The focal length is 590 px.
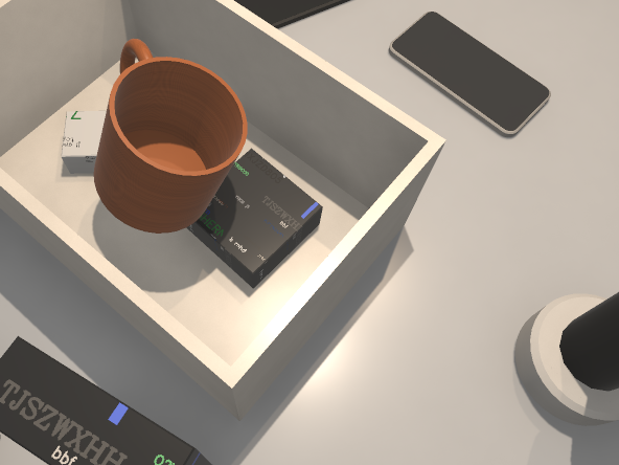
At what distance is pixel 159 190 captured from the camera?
14.16 inches

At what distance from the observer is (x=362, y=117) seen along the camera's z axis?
1.318 ft

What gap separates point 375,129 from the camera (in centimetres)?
40.1

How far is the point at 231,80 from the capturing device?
48.0 centimetres

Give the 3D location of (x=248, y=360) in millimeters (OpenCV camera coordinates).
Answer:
(-32, 67, 307)

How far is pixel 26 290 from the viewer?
436mm

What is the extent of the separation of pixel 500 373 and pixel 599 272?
0.121m

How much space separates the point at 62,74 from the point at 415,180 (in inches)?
12.10

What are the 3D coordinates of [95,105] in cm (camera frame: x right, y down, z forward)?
(-18.6, -11.1, 50.9)

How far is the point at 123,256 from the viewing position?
0.451 meters

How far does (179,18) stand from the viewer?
463 mm

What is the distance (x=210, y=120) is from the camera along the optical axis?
416 mm
